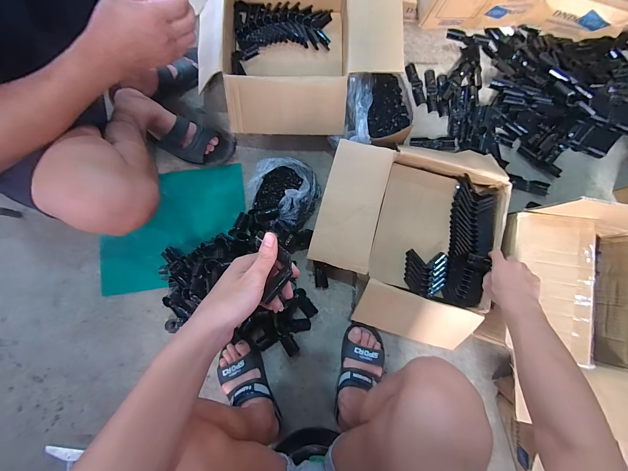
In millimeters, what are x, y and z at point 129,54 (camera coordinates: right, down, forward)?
(-256, -251, 381)

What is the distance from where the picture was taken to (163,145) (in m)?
0.764

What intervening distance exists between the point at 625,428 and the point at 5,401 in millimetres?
1424

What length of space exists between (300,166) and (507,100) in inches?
23.14

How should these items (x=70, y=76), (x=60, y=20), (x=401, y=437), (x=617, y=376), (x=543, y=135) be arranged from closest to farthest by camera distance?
1. (x=401, y=437)
2. (x=70, y=76)
3. (x=60, y=20)
4. (x=617, y=376)
5. (x=543, y=135)

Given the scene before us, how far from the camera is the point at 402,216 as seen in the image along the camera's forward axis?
0.698 metres

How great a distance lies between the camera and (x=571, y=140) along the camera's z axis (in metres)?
0.773

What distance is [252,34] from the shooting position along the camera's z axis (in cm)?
76.3

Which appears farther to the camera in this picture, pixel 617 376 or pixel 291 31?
pixel 291 31

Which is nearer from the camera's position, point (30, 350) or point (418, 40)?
point (30, 350)

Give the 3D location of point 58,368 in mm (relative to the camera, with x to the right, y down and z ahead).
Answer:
(-648, 337, 691)

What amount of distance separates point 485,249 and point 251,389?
629 mm

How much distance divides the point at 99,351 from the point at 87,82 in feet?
2.109

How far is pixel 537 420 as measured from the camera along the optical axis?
1.194 ft

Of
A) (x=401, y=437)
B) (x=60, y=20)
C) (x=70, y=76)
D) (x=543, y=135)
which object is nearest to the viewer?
(x=401, y=437)

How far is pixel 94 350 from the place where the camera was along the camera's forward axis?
2.274ft

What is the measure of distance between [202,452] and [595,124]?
3.748 feet

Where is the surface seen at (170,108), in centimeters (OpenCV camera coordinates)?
(-40.5, -35.8, 77.1)

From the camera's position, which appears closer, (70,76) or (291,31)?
(70,76)

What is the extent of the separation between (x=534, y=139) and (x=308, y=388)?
3.004 ft

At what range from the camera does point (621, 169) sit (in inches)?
31.03

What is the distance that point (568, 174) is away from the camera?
0.779 metres

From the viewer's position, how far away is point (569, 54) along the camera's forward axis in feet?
2.584
